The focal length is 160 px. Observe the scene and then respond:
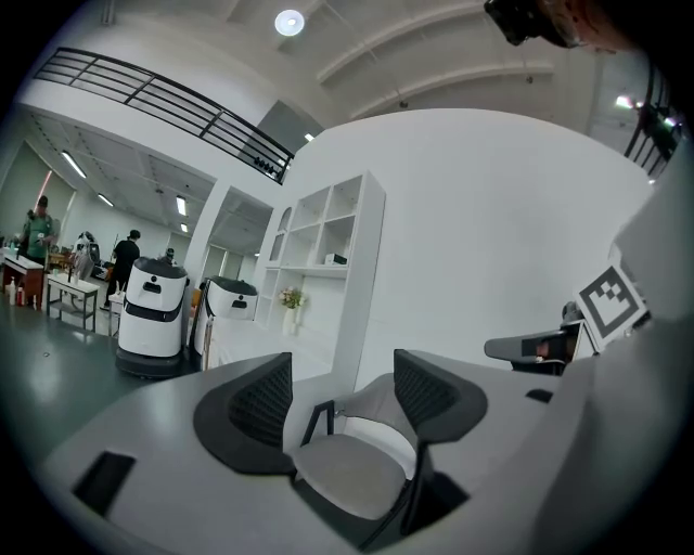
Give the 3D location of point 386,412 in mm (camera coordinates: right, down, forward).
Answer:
(201, 669, 650)

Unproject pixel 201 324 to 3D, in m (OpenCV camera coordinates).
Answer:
(-1.500, 0.510, 1.341)

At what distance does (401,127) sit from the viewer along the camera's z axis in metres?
1.186

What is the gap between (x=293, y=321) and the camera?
48.02 inches

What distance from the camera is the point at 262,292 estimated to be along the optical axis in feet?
4.426

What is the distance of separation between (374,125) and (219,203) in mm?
2202

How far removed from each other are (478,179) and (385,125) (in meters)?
1.250

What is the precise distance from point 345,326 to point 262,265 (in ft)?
5.703

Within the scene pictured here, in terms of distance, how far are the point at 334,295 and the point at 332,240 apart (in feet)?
1.270

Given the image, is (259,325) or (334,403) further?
(259,325)

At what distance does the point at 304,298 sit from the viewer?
122.4cm

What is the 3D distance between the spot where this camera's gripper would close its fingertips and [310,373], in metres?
0.678

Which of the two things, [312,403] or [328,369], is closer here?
[312,403]

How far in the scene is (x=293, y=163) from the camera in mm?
2608

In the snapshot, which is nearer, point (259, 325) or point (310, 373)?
point (310, 373)

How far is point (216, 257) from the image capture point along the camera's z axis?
556.7 cm

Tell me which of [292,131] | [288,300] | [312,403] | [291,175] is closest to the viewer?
[312,403]

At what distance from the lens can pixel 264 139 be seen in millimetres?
2375

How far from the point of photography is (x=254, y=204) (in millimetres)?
2447

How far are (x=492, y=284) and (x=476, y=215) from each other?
374mm

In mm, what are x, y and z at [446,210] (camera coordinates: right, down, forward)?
(572, -370, 809)

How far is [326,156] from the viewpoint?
1.855 meters

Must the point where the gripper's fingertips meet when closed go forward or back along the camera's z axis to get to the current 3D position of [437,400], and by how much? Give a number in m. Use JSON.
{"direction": "back", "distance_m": 0.056}

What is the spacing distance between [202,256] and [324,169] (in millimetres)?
1887

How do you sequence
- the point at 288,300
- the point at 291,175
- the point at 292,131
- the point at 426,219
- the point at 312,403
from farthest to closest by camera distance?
1. the point at 292,131
2. the point at 291,175
3. the point at 288,300
4. the point at 426,219
5. the point at 312,403

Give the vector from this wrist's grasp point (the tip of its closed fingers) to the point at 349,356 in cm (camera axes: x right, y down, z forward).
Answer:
(1.5, 37.3, 70.5)

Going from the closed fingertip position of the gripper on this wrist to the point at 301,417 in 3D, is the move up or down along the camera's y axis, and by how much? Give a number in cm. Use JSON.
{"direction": "down", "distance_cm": 56.0}
